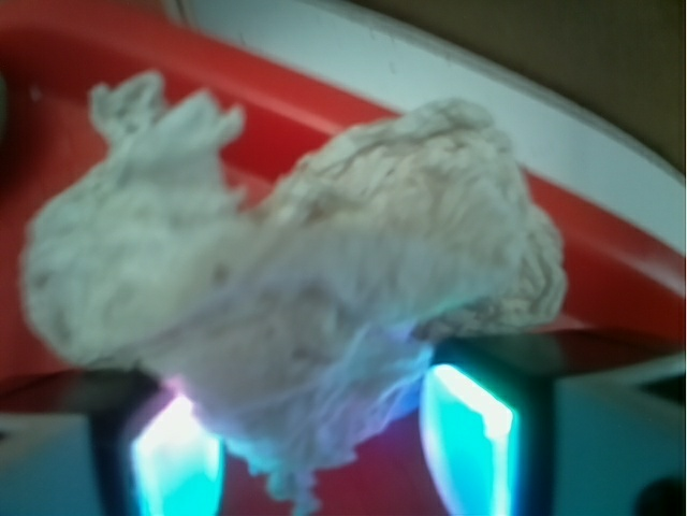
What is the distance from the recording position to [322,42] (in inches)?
3.94

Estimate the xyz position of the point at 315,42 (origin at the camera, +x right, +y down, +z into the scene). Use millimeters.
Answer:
(-3, -64, 100)

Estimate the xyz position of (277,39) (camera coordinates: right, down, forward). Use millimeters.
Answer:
(-14, -64, 99)

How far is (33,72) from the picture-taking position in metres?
0.07

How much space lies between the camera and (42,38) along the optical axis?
68mm

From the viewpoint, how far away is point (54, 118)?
0.08 m

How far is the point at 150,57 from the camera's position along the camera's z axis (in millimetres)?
68

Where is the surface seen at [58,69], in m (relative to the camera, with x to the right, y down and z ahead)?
(-0.061, -0.044, 0.073)

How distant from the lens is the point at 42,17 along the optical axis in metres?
0.07

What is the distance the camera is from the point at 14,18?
0.214 ft

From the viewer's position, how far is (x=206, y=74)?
68 mm

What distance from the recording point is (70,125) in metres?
0.08
